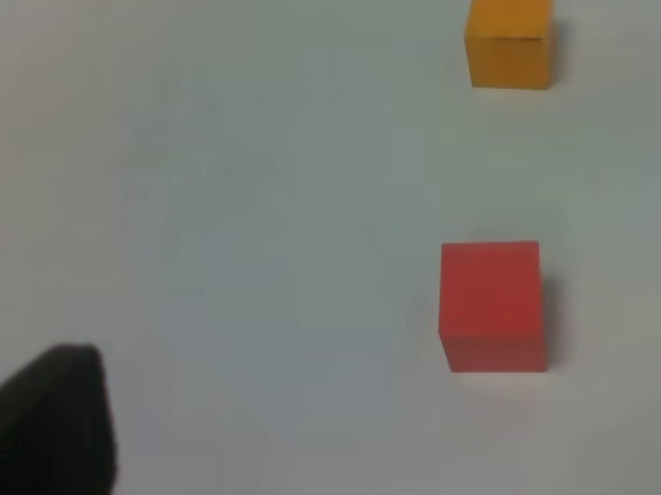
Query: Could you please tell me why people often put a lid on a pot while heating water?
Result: A lid keeps heat in, so the water boils sooner.
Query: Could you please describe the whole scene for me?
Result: The photo looks down on a plain, pale surface with a red block right of centre and an orange block at the top edge. A dark, blurry shape shows in the bottom left corner. The rest of the surface looks empty.
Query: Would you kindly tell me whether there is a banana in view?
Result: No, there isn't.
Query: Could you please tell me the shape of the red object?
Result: The red object is shaped like a cube.
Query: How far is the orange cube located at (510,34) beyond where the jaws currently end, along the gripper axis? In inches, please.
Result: 12.8 inches along the approach axis.
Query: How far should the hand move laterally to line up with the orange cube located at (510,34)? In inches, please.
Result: About 2.2 inches to the right.
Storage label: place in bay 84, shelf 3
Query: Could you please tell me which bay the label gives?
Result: Bay 84.
